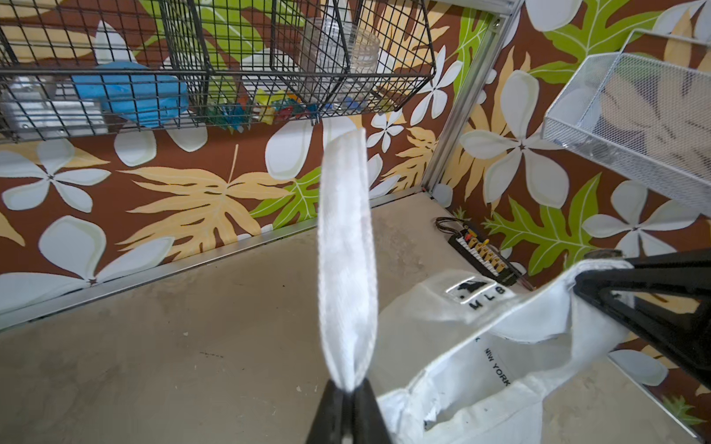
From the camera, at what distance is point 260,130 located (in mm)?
436

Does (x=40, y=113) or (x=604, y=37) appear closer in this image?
(x=40, y=113)

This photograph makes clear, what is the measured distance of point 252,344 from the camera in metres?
0.395

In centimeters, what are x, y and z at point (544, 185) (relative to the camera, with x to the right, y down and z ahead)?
(37.9, -6.9, 60.5)

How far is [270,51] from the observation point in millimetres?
372

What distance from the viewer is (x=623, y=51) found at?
0.470m

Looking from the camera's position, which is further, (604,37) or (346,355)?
(604,37)

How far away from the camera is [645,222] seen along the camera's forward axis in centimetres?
49.6

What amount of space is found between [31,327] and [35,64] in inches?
11.37

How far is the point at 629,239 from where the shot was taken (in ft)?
1.695

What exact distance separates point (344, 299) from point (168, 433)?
0.360 meters

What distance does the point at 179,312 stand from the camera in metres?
0.403

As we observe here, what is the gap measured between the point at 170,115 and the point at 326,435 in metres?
0.243

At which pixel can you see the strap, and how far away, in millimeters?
[347,266], 82 millimeters

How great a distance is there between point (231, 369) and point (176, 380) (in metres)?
0.061

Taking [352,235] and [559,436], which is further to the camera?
[559,436]

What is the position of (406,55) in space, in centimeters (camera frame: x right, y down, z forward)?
(8.4, -26.1, 50.4)

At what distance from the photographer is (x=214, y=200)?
461 millimetres
